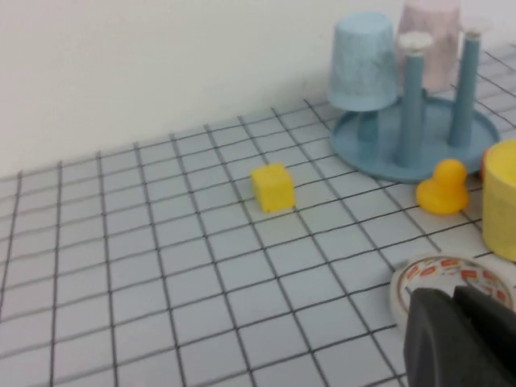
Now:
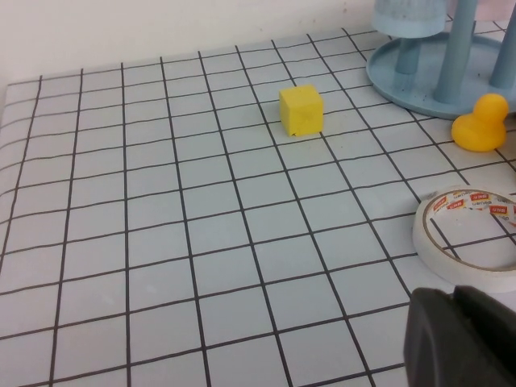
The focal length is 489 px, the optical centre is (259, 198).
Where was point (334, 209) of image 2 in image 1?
[312, 284]
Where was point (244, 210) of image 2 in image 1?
[226, 294]
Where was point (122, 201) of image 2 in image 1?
[107, 293]
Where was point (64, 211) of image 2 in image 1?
[50, 311]
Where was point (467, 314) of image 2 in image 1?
on the gripper
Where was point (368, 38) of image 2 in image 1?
[329, 107]
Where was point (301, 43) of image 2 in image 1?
[266, 117]
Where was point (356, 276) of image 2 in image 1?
[340, 354]
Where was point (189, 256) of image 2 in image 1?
[175, 348]
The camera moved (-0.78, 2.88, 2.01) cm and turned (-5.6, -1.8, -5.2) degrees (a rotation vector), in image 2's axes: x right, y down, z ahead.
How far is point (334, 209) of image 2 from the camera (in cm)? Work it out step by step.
Match in image 1: (312, 284)
Lens distortion: small
With the camera's turn undone = (312, 284) rotated by (5.6, 1.8, 5.2) degrees = (321, 241)
Parallax in y = 241 - 209 = 32 px
Pixels from centre = 241 - 198 = 43 px
Depth = (focal length * move down - pixels from centre * move ahead) / parallax = (489 * 2.88 - 43 * 2.01) / 32 = (1408.32 - 86.43) / 32 = 1321.89 / 32 = 41.3 cm
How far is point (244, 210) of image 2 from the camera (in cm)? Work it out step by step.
Match in image 1: (226, 294)
Lens distortion: small
With the camera's turn undone = (226, 294) rotated by (5.6, 1.8, 5.2) degrees = (235, 242)
Parallax in y = 242 - 210 = 32 px
Pixels from centre = 242 - 198 = 44 px
Depth = (focal length * move down - pixels from centre * move ahead) / parallax = (489 * 2.88 - 44 * 2.01) / 32 = (1408.32 - 88.44) / 32 = 1319.88 / 32 = 41.2 cm
